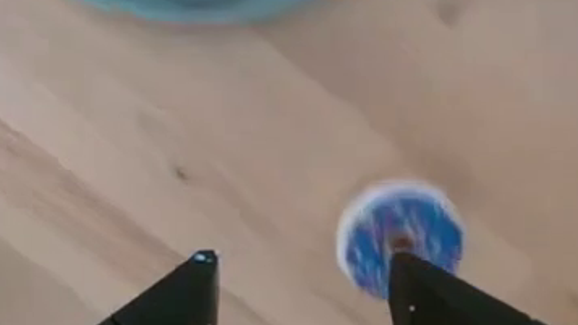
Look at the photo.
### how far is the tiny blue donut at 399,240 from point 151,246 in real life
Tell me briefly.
~10.4cm

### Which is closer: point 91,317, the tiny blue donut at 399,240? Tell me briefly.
The tiny blue donut at 399,240, it seems.

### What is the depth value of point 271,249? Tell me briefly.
It's roughly 22.2cm from the lens.

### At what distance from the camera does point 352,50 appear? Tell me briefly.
Around 20.4cm.

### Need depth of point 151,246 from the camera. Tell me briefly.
Looks like 22.4cm.

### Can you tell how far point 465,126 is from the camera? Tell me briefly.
Depth: 20.9cm.

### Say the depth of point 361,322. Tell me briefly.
Depth: 22.8cm.

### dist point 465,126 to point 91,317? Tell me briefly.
~18.2cm

